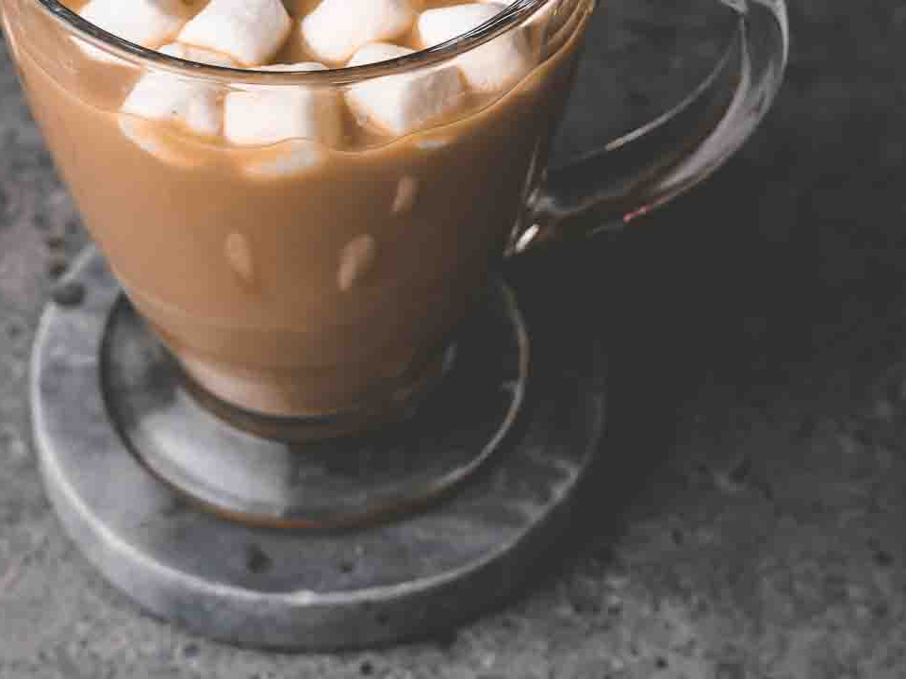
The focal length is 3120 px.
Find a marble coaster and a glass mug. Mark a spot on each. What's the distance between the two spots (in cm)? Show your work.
Marble coaster: at (306, 497), depth ≈ 49.4 cm
Glass mug: at (332, 208), depth ≈ 43.7 cm
Gap in the image plane ≈ 4.8 cm
Depth gap = 49.4 - 43.7 = 5.7 cm
Straight-line distance = √(gap in the image plane² + depth gap²) = √(4.8² + 5.7²) = 7.5 cm
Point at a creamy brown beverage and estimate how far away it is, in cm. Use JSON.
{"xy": [334, 194], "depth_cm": 43.5}
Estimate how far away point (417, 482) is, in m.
0.496
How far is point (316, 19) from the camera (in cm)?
44.0
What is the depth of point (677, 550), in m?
0.499
